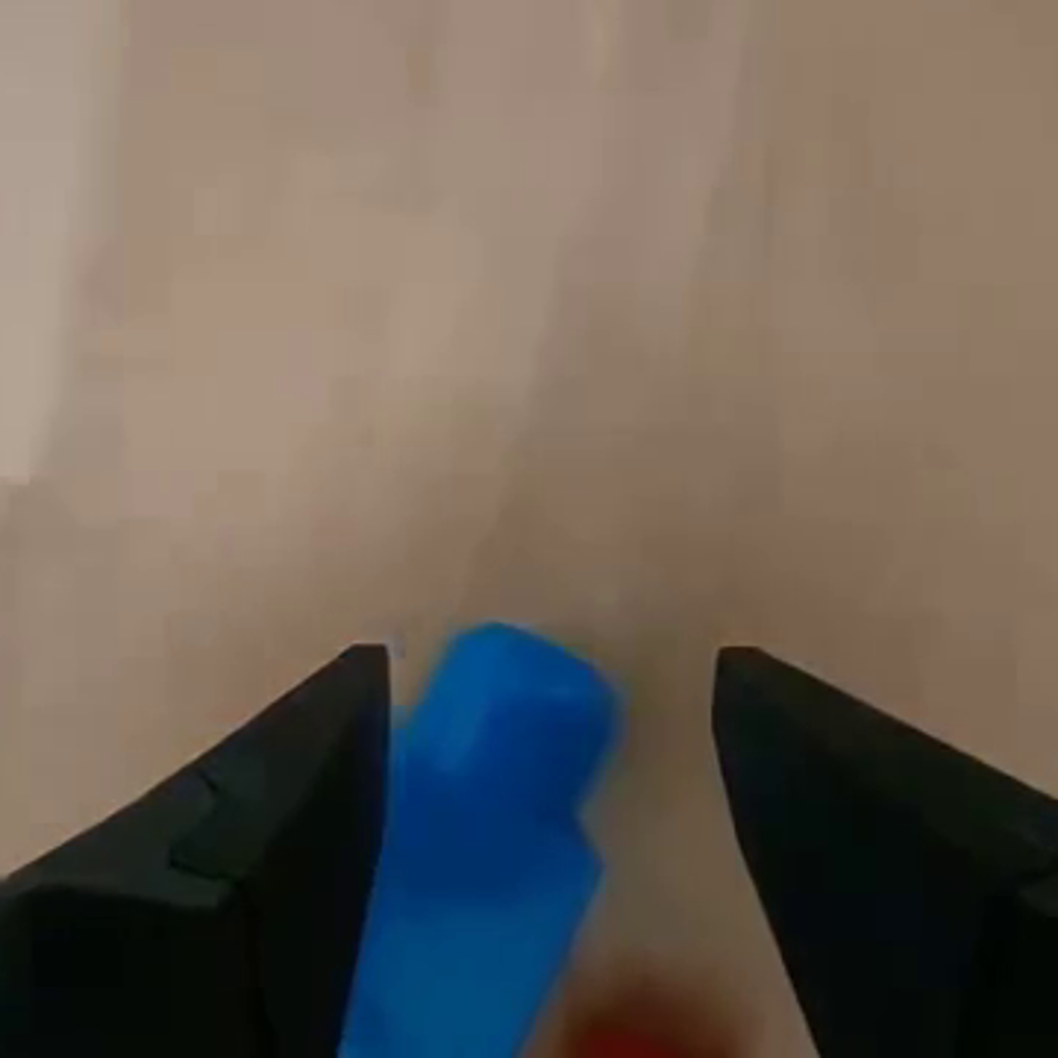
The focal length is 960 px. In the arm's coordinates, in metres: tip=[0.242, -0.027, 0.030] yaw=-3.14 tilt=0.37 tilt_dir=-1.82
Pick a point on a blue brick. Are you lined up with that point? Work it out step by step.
Blue brick: pixel (489, 800)
Spot straight below the gripper: (521, 679)
Gap right in the picture ~ -0.005 m
Gap up in the picture ~ -0.017 m
Picture right, in the arm's axes = (cos(yaw), sin(yaw)) = (cos(-3.14), sin(-3.14)) = (-1.000, -0.002)
Picture up, in the arm's axes = (-sin(yaw), cos(yaw)) = (0.002, -1.000)
Move = gap right * picture right + gap up * picture up = -0.005 * (-1.000, -0.002) + (-0.017) * (0.002, -1.000) = (0.005, 0.017) m
New position = tip + move = (0.242, -0.027) + (0.005, 0.017) = (0.247, -0.010) m
Distance to move = sqrt(0.005**2 + 0.017**2) = 0.018 m
Lined up (within 0.02 m)? 0.018 < 0.02, so yes
